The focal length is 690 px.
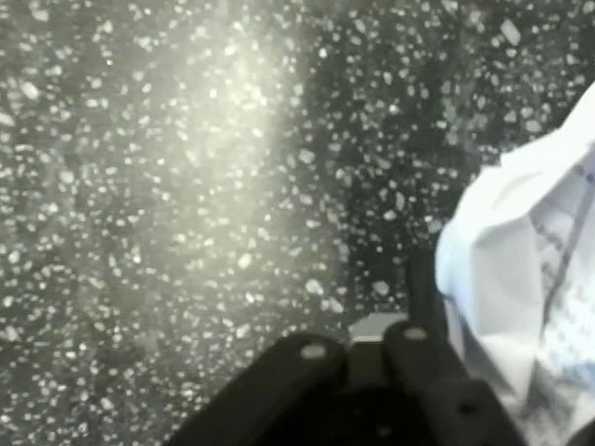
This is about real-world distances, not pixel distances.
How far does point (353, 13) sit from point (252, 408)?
3.54 inches

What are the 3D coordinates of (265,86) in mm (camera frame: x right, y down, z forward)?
(-7, -31, 158)

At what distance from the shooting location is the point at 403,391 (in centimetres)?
10.5

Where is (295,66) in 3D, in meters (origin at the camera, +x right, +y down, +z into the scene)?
(0.000, -0.036, 0.156)

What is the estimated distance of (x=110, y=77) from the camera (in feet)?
0.536

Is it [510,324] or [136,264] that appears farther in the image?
[136,264]

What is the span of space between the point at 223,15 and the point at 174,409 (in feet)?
0.332

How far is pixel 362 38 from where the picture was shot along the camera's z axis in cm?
15.2

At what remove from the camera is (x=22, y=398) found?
191 millimetres

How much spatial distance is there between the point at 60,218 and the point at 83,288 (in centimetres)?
1.8

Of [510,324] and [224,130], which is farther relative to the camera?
[224,130]

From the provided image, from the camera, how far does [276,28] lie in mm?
154

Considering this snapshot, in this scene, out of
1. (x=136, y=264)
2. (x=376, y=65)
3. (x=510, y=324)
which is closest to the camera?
(x=510, y=324)

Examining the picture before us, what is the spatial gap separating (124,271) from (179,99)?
0.045 metres

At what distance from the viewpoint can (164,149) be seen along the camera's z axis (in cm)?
16.6

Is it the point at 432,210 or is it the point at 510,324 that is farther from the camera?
the point at 432,210

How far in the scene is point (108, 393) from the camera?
187mm

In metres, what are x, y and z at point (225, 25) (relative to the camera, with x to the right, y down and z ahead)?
(-0.016, -0.044, 0.156)

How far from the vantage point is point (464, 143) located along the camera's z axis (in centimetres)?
15.5

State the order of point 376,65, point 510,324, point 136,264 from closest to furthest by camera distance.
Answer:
point 510,324 < point 376,65 < point 136,264

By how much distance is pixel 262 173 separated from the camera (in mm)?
164

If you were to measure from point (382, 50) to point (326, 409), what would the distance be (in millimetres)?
82

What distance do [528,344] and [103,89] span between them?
0.361 feet
